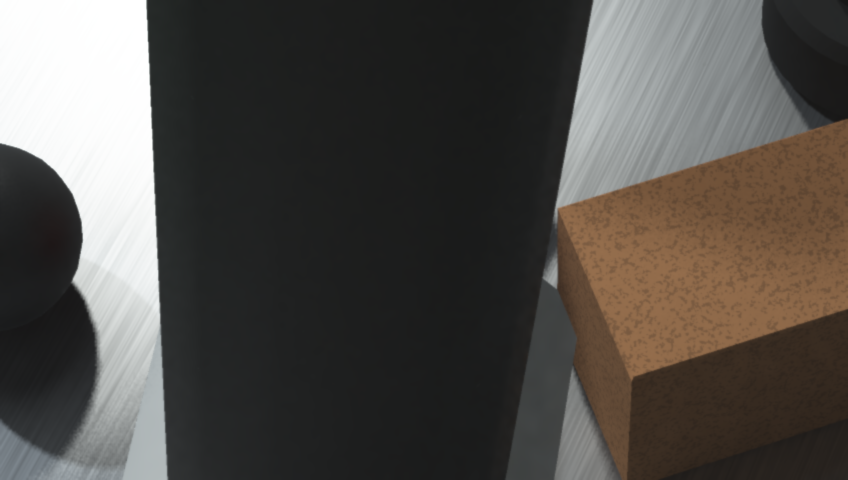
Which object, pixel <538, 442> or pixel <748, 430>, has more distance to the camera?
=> It would be pixel <748, 430>.
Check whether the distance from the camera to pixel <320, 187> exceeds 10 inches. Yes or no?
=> yes
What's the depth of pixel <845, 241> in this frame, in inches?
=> 32.1 inches from the camera.
